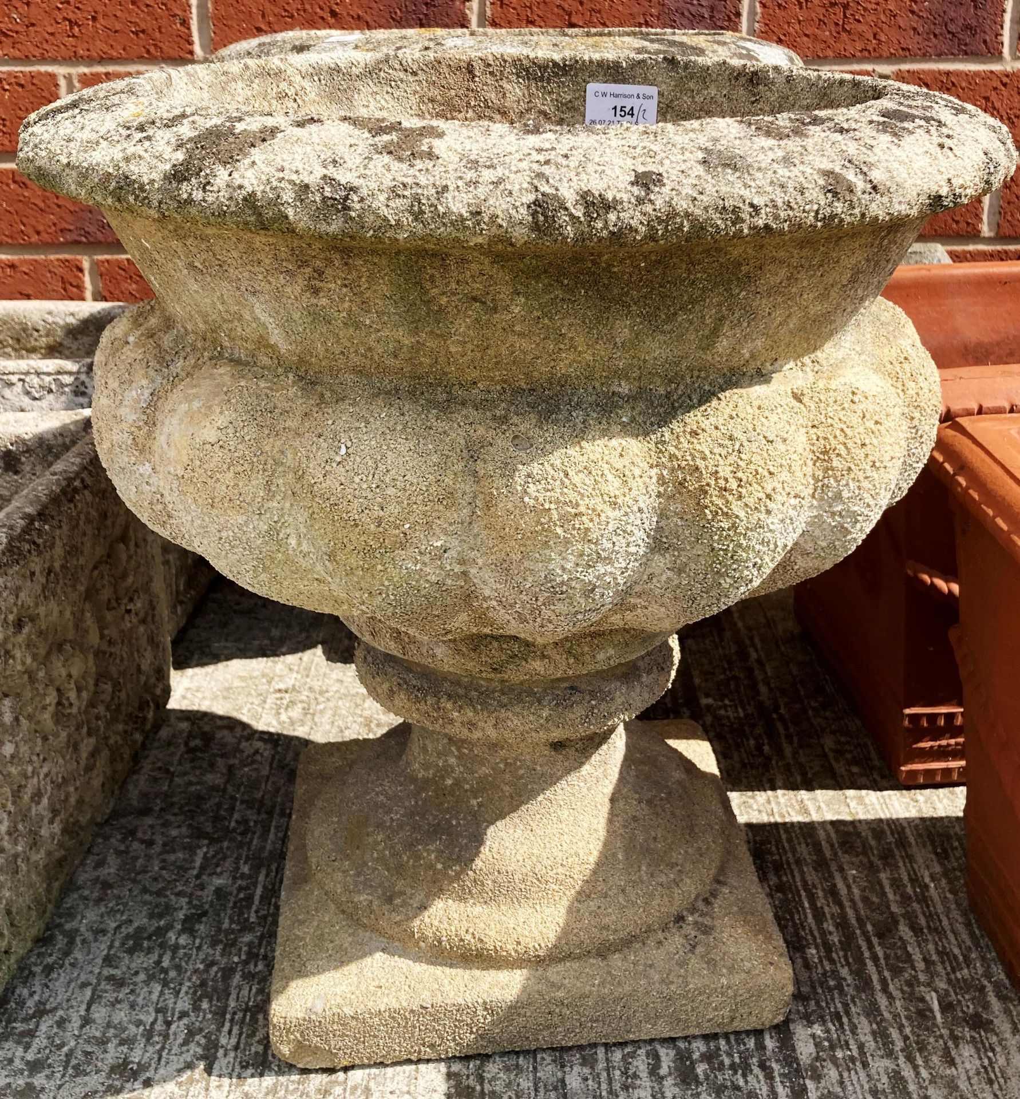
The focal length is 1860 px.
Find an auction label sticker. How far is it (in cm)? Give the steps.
Pixel: (620, 105)
Edges: (585, 106), (657, 103)
Apparent span = sqrt((657 - 585)^2 + (106 - 103)^2) = 72 px
True span: about 4.5 cm
Distance from the camera = focal length * true span / apparent span = 1860 * 4.5 / 72 = 116.2 cm
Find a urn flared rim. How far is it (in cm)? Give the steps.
Pixel: (518, 146)
Edges: (26, 138), (1010, 146)
Apparent span = sqrt((1010 - 26)^2 + (146 - 138)^2) = 984 px
True span: about 43.4 cm
Distance from the camera = focal length * true span / apparent span = 1860 * 43.4 / 984 = 82.0 cm
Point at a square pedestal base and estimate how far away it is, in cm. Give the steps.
Pixel: (524, 1003)
Edges: (274, 972), (788, 967)
Apparent span = sqrt((788 - 274)^2 + (972 - 967)^2) = 514 px
True span: about 28.7 cm
Distance from the camera = focal length * true span / apparent span = 1860 * 28.7 / 514 = 103.9 cm
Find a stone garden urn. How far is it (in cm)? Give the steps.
Pixel: (518, 469)
Edges: (510, 31), (518, 1046)
Apparent span = sqrt((518 - 510)^2 + (1046 - 31)^2) = 1015 px
True span: about 47.8 cm
Distance from the camera = focal length * true span / apparent span = 1860 * 47.8 / 1015 = 87.6 cm
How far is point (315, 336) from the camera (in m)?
0.853
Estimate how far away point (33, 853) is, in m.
1.093
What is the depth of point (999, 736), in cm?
107.2
